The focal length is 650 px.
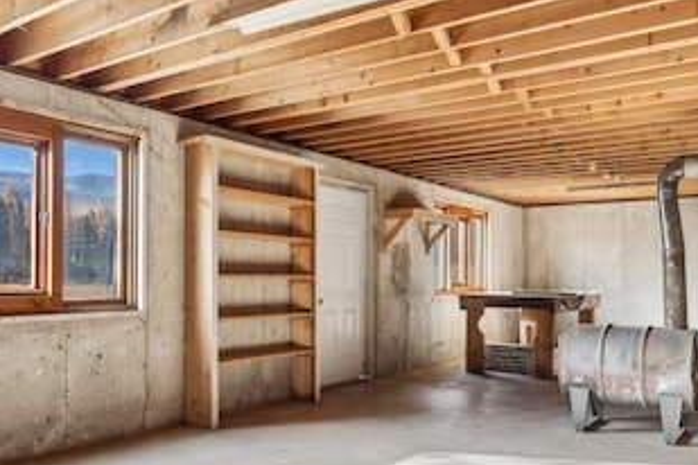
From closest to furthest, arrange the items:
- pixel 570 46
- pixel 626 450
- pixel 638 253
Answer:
1. pixel 570 46
2. pixel 626 450
3. pixel 638 253

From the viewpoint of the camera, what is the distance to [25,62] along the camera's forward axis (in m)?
4.02

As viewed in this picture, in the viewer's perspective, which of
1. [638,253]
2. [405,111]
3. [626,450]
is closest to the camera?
[626,450]

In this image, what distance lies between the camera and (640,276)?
10.1 meters

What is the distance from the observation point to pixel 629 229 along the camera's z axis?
10.3m

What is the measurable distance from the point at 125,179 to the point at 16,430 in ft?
6.07

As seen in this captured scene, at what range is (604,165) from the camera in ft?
24.5

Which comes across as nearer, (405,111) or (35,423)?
(35,423)

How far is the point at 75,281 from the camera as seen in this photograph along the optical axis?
177 inches

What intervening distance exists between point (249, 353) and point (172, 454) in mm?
1477

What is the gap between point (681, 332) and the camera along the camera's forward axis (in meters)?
4.62

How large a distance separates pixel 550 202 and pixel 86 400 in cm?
833

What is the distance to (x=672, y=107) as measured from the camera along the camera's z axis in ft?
16.2

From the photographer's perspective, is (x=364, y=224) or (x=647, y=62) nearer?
(x=647, y=62)

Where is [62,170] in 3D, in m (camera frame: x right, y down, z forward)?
(-1.89, -0.40, 4.36)

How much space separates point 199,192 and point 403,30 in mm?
2294

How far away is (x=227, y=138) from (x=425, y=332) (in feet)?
13.3

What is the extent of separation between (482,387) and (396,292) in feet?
5.46

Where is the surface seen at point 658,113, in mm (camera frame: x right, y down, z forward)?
(2445, -925, 5152)

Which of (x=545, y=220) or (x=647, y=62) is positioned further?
(x=545, y=220)

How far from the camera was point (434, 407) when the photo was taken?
5.70 metres

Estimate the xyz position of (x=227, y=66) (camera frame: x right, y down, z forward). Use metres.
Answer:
(-0.78, -1.06, 4.26)

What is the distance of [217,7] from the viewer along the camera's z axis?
3221 millimetres
